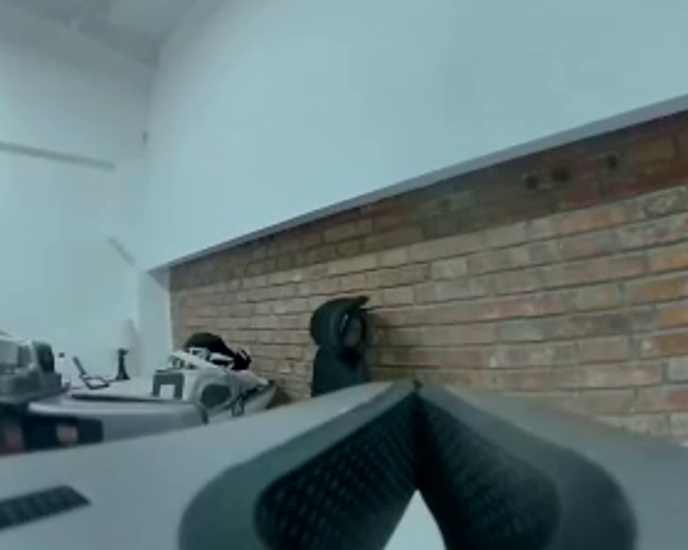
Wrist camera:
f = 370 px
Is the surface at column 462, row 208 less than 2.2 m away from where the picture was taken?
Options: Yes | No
Yes
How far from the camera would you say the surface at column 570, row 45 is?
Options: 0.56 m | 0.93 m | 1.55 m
0.56 m
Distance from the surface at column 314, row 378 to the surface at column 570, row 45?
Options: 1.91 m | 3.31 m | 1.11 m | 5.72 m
1.11 m
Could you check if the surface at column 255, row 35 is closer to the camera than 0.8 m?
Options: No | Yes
No
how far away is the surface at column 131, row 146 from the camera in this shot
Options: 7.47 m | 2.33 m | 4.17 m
2.33 m
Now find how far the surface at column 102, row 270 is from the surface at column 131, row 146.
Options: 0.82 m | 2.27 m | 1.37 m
0.82 m
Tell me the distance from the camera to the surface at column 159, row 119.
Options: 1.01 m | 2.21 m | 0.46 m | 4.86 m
2.21 m
